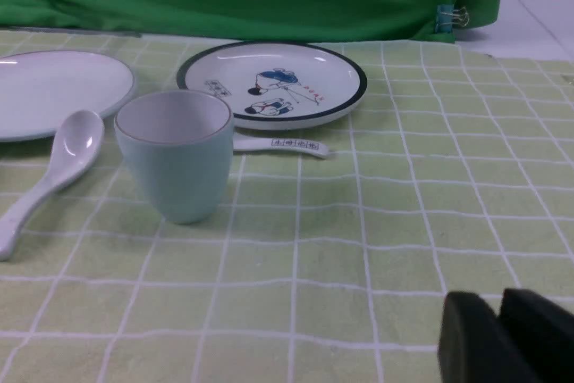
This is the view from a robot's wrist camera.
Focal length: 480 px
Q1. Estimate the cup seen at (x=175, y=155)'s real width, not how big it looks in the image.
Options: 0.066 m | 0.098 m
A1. 0.066 m

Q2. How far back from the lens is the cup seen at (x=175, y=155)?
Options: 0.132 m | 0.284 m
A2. 0.284 m

